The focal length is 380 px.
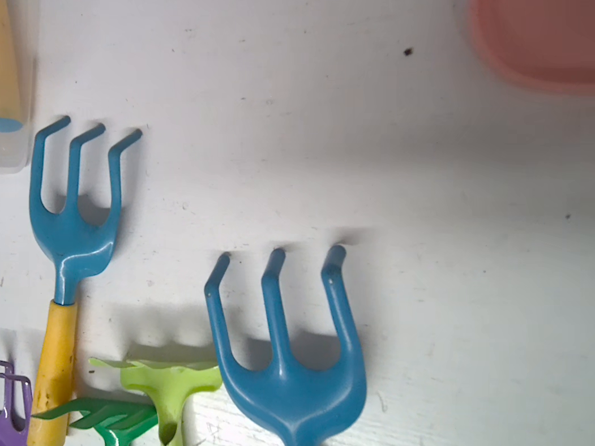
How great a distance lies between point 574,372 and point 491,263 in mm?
50

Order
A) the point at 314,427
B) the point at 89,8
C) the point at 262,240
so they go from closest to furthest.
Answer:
the point at 314,427, the point at 262,240, the point at 89,8

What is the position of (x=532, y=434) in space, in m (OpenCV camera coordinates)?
(0.096, 0.086, 0.187)

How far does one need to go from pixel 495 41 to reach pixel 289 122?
0.087 meters

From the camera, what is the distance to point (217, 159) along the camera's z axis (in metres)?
0.213

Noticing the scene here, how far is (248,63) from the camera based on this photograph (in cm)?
21.0

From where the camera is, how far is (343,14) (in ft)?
0.661

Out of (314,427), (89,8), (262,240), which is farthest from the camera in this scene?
(89,8)

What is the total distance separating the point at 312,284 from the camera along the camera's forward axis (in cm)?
20.3

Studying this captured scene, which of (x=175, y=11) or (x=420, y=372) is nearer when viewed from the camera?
(x=420, y=372)

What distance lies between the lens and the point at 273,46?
20.7cm

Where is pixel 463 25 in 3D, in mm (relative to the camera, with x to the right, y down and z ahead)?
(65, -76, 193)

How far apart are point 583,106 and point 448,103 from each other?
45mm

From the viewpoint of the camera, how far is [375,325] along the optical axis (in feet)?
0.649

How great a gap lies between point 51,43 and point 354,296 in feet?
0.797

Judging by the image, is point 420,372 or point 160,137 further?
point 160,137

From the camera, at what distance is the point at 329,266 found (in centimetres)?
18.6

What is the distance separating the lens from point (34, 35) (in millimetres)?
232

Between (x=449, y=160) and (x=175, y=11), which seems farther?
(x=175, y=11)

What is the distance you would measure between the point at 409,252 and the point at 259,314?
0.259ft

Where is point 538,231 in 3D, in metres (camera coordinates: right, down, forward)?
(0.094, 0.005, 0.187)

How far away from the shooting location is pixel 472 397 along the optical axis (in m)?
0.191

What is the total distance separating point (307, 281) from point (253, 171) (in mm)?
61
